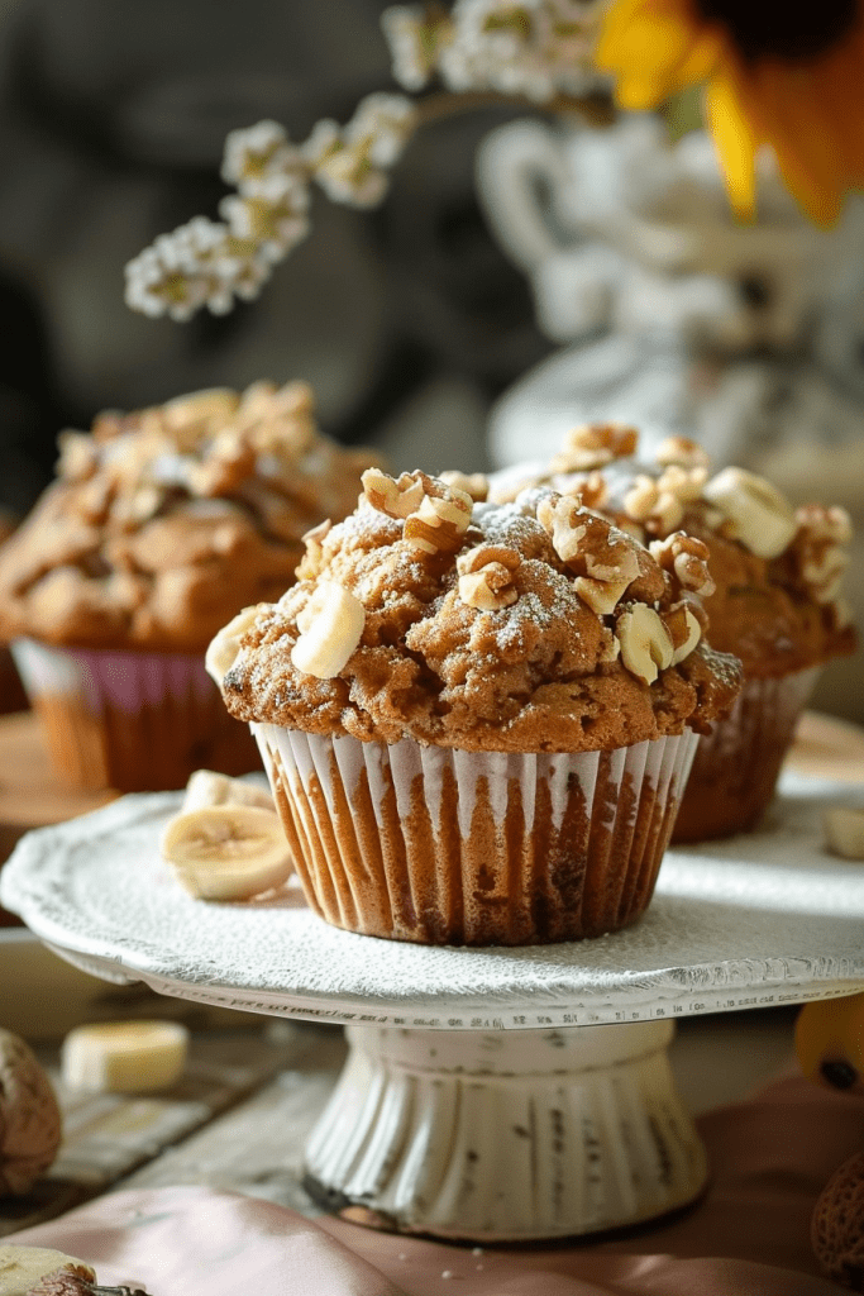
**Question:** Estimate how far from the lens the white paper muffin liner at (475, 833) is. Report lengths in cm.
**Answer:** 40.7 cm

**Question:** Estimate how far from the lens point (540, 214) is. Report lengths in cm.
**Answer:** 63.1 cm

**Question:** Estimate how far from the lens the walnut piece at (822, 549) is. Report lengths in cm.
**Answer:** 47.8 cm

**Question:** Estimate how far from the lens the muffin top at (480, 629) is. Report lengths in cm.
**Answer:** 39.6 cm

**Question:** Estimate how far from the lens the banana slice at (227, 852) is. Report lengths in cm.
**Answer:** 44.1 cm

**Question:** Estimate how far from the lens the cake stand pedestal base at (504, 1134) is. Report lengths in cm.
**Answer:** 42.7 cm

